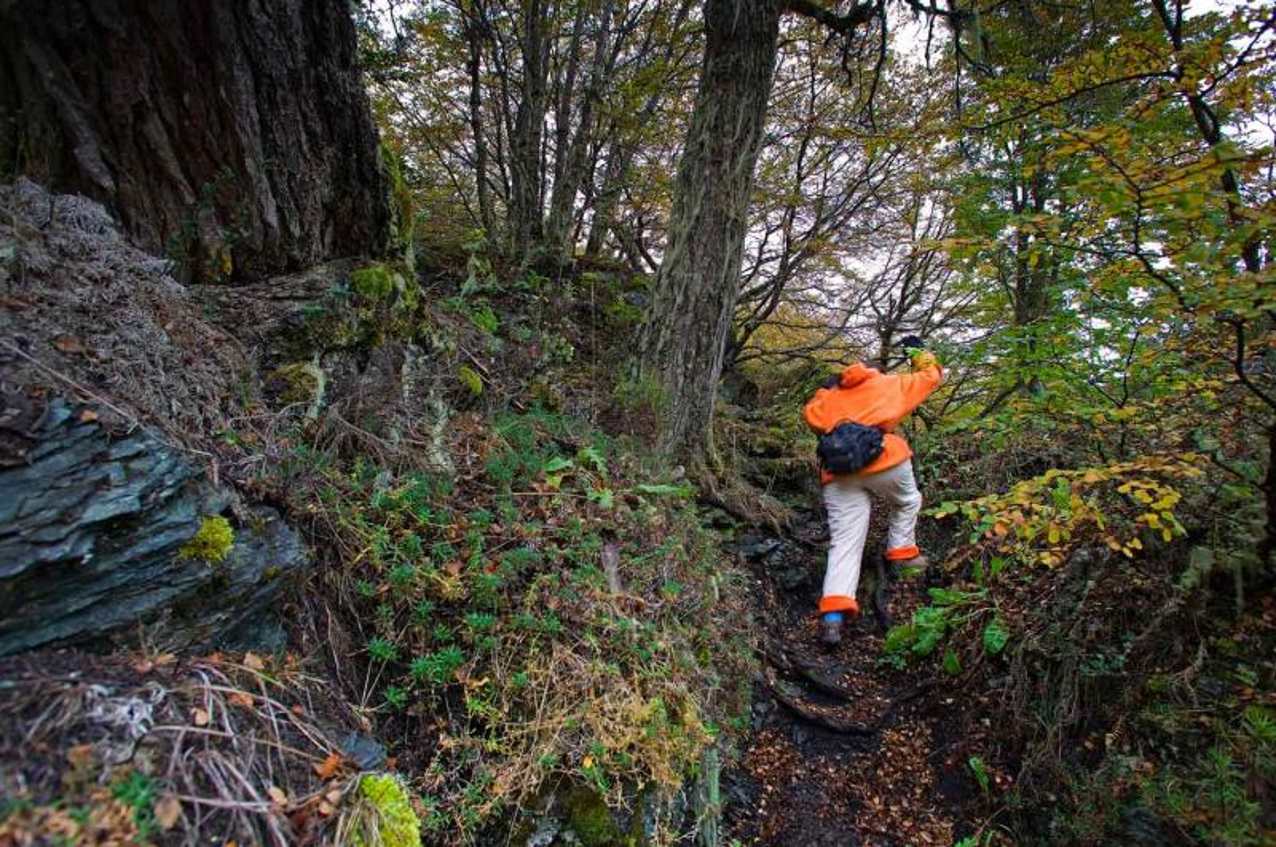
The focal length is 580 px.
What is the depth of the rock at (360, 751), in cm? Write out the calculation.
Opposite edges: (341, 751), (385, 751)
Real span: about 16.2 cm
Apparent span = 385 - 341 = 44 px
Depth = focal length * real span / apparent span = 580 * 16.2 / 44 = 213.5 cm
